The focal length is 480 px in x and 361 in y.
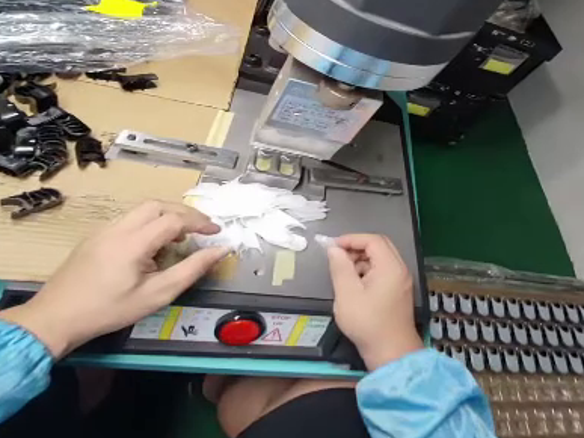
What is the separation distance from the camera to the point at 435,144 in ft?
6.226

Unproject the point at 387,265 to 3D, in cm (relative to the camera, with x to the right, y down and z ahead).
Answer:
(8.7, 5.5, 44.9)

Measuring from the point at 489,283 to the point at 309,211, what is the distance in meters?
0.513

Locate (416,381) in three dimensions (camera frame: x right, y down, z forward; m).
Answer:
(0.099, 0.163, 0.406)

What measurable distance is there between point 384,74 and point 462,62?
1382 millimetres

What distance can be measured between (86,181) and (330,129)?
25.6cm

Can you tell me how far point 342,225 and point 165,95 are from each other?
1.070 ft

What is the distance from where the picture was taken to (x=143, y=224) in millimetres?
405

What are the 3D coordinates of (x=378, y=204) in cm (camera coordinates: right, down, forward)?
(10.9, -2.3, 60.7)

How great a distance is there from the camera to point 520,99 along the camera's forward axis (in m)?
2.403

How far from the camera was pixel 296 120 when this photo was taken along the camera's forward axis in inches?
16.36

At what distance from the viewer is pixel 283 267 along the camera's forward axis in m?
0.520

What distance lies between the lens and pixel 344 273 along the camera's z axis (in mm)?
457

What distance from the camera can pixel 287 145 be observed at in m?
0.468

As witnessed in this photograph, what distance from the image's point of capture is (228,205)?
52.7 centimetres

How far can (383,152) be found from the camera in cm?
68.7

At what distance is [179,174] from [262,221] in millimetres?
115

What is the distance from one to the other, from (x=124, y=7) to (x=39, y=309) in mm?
436
